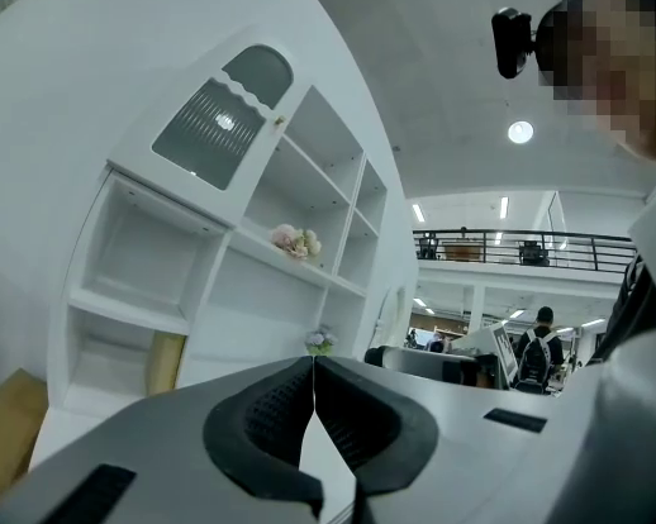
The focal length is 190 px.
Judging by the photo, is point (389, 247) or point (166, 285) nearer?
point (166, 285)

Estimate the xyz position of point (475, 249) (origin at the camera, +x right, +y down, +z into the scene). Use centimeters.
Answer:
(359.0, -30.1, 408.9)

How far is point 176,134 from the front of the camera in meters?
0.285

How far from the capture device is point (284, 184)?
753 millimetres

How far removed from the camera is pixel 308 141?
0.867m

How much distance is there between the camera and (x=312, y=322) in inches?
39.73

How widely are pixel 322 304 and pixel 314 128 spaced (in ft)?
2.980

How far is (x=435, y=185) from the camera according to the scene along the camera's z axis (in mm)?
5073

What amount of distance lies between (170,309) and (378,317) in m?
1.556

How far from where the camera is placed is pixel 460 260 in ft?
14.097

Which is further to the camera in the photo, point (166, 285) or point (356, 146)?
point (356, 146)

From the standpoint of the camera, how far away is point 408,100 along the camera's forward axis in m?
3.679

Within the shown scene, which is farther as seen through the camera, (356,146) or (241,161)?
(356,146)

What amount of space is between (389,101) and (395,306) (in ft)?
15.980

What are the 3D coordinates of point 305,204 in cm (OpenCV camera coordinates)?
(-10.2, -27.3, 87.4)

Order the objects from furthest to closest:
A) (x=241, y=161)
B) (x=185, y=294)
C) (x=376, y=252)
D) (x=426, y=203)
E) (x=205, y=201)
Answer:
(x=426, y=203) > (x=376, y=252) > (x=185, y=294) > (x=241, y=161) > (x=205, y=201)

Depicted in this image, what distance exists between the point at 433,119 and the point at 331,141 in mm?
5016

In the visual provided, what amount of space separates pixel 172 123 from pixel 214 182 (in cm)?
16.4

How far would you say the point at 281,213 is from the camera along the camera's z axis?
81.4cm

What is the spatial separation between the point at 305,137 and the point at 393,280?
1.496m

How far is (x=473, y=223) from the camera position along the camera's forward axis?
521.9 centimetres

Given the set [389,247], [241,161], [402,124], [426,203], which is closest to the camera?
[241,161]

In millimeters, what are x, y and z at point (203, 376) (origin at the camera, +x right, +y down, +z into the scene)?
(-457, 430, 558)
